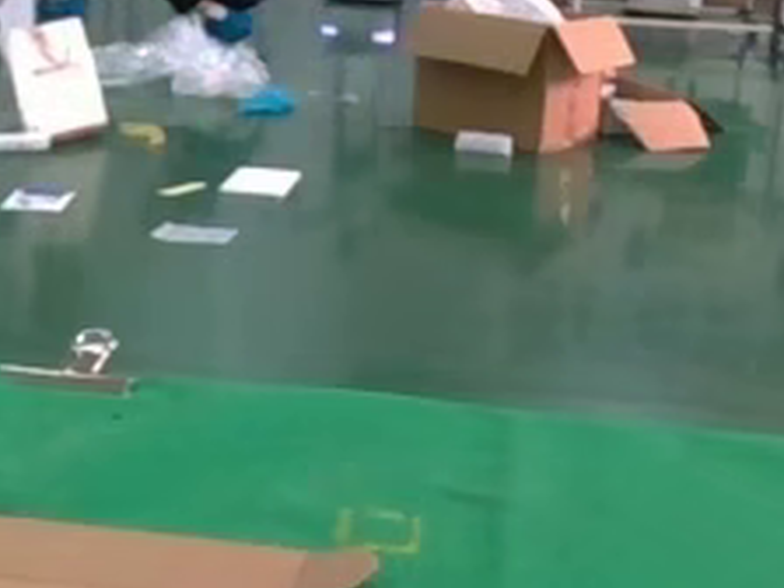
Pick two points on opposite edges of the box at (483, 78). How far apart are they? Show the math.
Physical size ≈ 56.0 cm
Endpoints: (417, 73), (599, 88)
Size in the image = √((599 − 417)² + (88 − 73)²) = 183 px
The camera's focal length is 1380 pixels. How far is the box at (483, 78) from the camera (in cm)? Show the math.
Distance from the camera = focal length × physical size / size in the image = 1380 × 56.0 / 183 = 422.3 cm
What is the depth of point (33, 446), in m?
0.691
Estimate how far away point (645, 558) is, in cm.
61.6
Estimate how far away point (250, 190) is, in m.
3.696
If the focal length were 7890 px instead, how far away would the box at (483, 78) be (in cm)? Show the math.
Distance from the camera = focal length × physical size / size in the image = 7890 × 56.0 / 183 = 2414.4 cm
